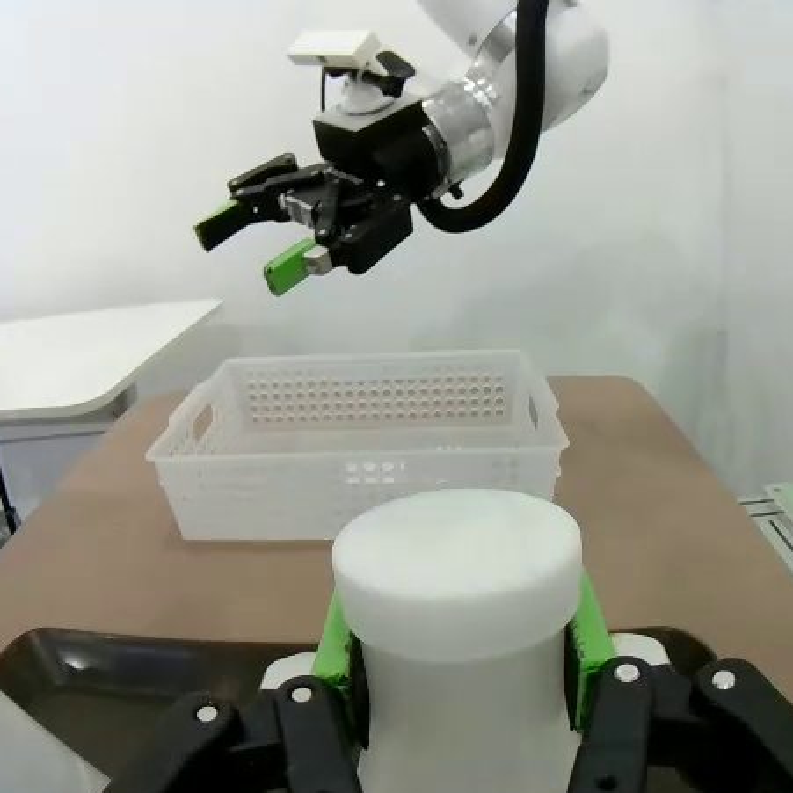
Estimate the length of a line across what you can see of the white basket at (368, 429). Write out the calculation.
True size: about 29.3 cm
Edges: (148, 453), (566, 439)
Size in the image = sqrt((566 - 148)^2 + (453 - 439)^2) = 418 px
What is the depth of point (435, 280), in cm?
134.3
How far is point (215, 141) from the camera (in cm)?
123.6
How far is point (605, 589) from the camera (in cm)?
39.0
